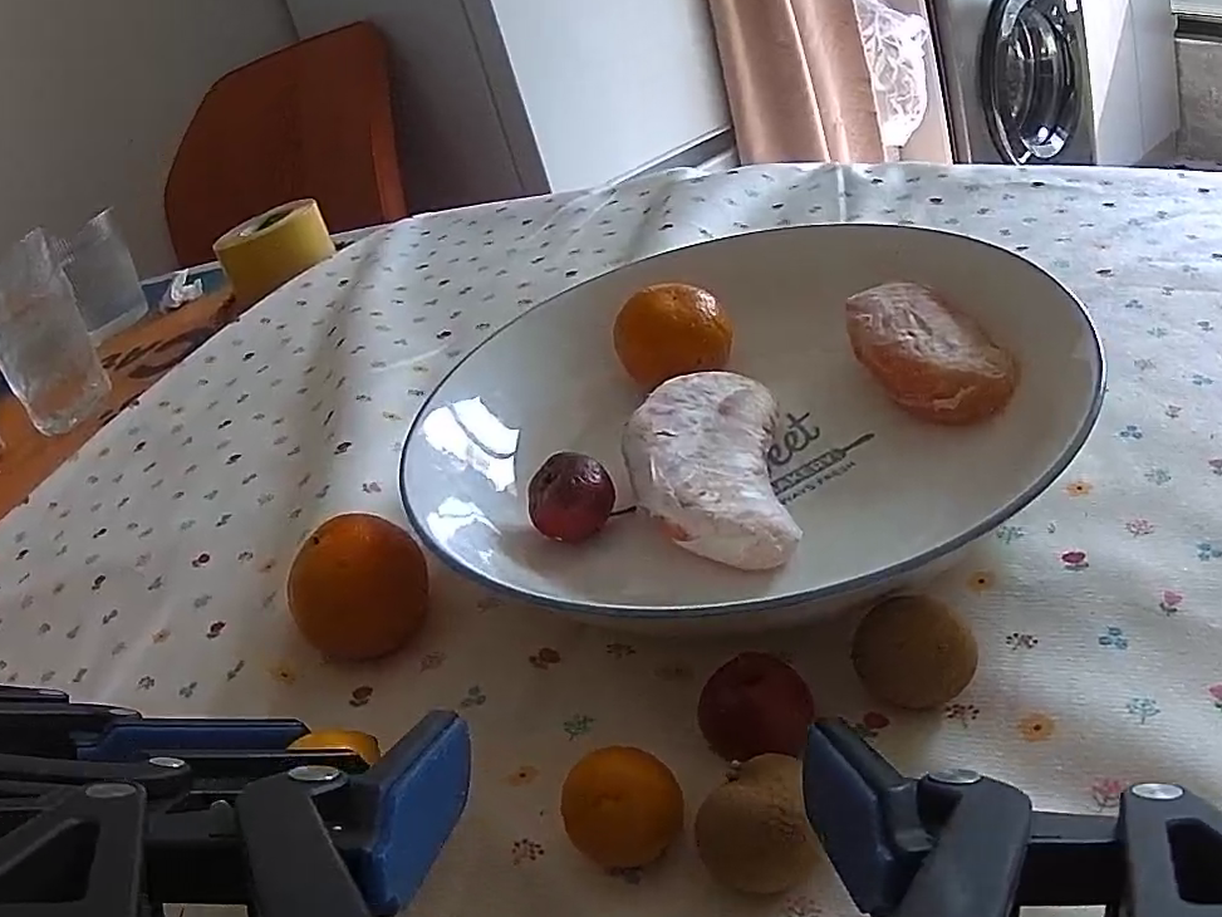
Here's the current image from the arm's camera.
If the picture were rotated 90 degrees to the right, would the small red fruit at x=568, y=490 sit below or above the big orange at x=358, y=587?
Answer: Below
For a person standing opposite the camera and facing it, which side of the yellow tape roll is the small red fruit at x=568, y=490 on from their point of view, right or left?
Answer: Left
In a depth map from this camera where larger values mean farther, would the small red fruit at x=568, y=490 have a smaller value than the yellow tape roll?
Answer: Yes
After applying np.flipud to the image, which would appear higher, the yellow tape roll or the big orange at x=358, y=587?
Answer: The big orange
